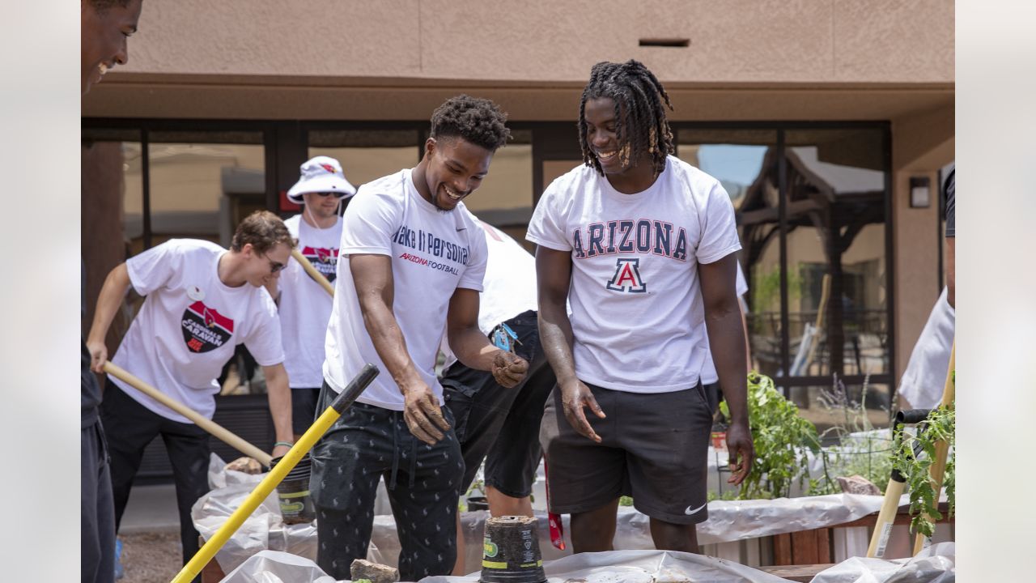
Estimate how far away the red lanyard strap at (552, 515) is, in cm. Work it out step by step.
Endpoints: (544, 454), (560, 550)
Actual size ≈ 30.8 cm
Size in pixels = √((560 - 544)² + (550 - 454)²) = 97 px
Focal length ≈ 1080 px
Distance from the camera = focal length × actual size / size in pixels = 1080 × 30.8 / 97 = 342.9 cm
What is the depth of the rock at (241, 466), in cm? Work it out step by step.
Endpoints: (226, 464), (262, 472)
Actual size ≈ 16.7 cm
Size in pixels = √((262 - 226)² + (472 - 464)²) = 37 px
Distance from the camera = focal length × actual size / size in pixels = 1080 × 16.7 / 37 = 487.5 cm
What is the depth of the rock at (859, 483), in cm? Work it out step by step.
Endpoints: (838, 484), (879, 488)
Actual size ≈ 16.4 cm
Size in pixels = √((879 - 838)² + (488 - 484)²) = 41 px
Distance from the camera = focal length × actual size / size in pixels = 1080 × 16.4 / 41 = 432.0 cm
